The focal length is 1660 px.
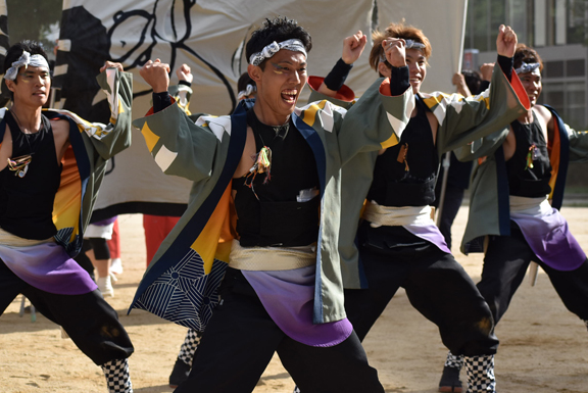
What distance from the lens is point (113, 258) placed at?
18284 mm

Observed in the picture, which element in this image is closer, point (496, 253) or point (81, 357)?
point (496, 253)

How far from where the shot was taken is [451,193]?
48.7 feet

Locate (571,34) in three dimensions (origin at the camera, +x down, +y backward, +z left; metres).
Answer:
(-5.49, -55.96, -9.37)

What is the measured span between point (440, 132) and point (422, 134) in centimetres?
18

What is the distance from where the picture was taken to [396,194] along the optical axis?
8.12 m

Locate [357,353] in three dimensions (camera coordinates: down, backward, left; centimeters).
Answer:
(56, -592, -23)

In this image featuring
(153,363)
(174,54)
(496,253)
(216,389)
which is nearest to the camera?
(216,389)

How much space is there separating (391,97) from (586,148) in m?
4.67

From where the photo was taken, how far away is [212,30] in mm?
14716

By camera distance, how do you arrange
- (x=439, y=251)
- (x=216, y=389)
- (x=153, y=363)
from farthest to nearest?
(x=153, y=363)
(x=439, y=251)
(x=216, y=389)

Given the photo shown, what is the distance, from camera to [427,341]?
502 inches

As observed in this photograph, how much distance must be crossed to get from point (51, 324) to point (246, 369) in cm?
861

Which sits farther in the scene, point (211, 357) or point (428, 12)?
point (428, 12)

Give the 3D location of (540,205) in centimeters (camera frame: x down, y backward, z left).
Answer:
(6, -993, -148)

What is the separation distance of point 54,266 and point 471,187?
2.92 m

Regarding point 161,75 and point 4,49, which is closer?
point 161,75

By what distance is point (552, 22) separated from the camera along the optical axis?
56.8 m

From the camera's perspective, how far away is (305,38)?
6268 millimetres

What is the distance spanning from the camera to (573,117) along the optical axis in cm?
5554

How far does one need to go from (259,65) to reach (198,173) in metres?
0.56

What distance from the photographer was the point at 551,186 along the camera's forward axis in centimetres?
1016

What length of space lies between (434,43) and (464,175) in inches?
49.1
